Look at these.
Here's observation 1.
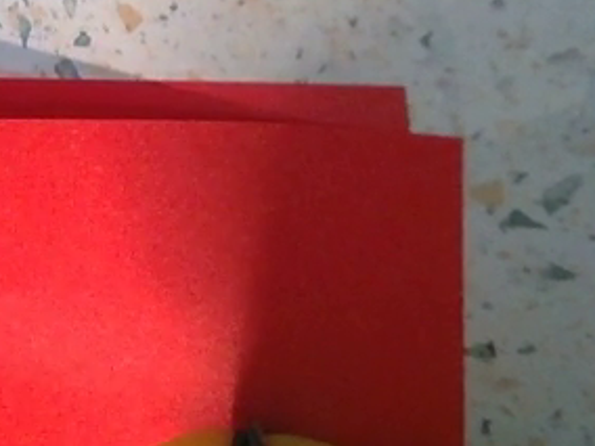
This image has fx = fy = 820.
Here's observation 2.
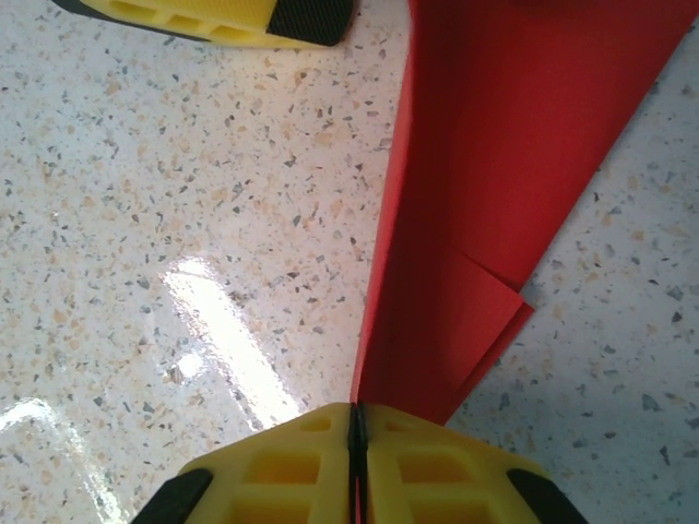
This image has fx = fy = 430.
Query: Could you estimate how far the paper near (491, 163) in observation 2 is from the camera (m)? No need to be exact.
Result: Approx. 0.11 m.
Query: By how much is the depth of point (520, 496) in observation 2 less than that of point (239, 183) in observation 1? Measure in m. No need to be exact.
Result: 0.02 m.
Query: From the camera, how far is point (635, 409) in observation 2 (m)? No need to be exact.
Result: Approx. 0.10 m.
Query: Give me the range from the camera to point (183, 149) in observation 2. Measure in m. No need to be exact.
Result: Approx. 0.13 m.
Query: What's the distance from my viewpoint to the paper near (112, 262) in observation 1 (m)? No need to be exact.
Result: Approx. 0.09 m.
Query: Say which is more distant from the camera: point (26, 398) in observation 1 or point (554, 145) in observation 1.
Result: Point (26, 398) in observation 1.
